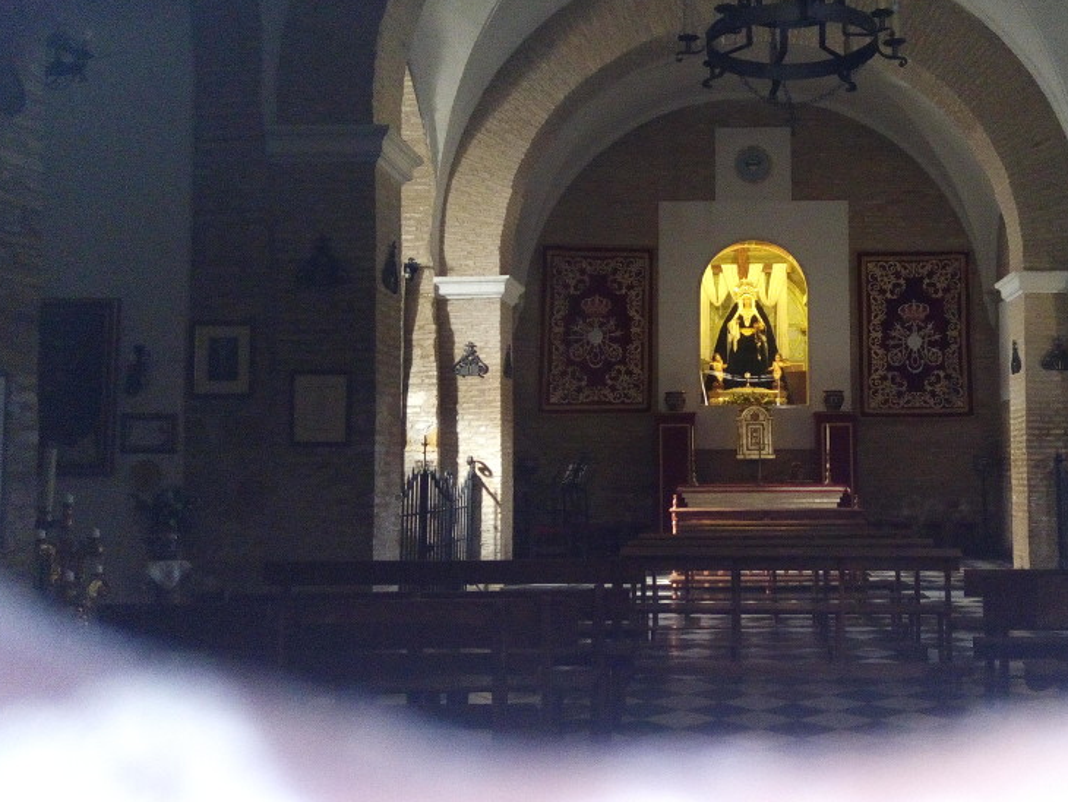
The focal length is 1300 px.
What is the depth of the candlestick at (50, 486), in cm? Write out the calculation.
Edges: (51, 445), (47, 517)
True size ≈ 30.8 cm
Apparent size = √((51 − 47)² + (517 − 445)²) = 72 px
Distance = focal length × true size ÷ apparent size = 1300 × 30.8 ÷ 72 = 556.1 cm
